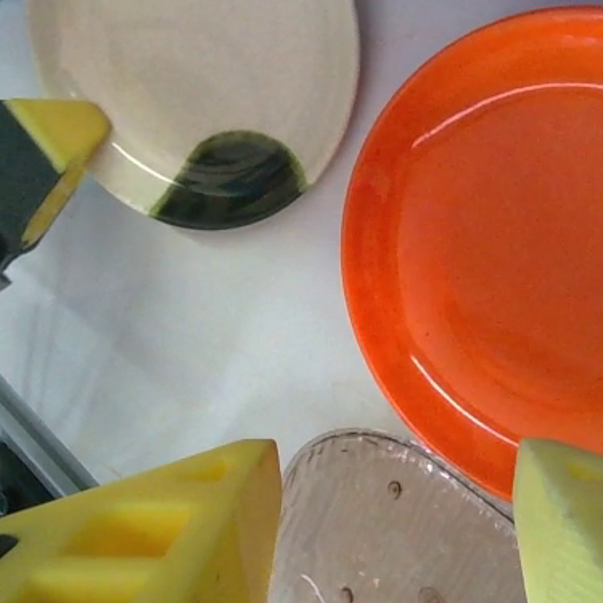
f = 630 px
### Starting from the orange plate seen at x=602, y=246, which way in the image do you go to reach the translucent plate seen at x=378, y=542: up or down?
down

### Would you say the orange plate seen at x=602, y=246 is to the right of my fingertips?
yes

### To end up at the translucent plate seen at x=378, y=542, should the orange plate seen at x=602, y=246 be nudged left or right?
left

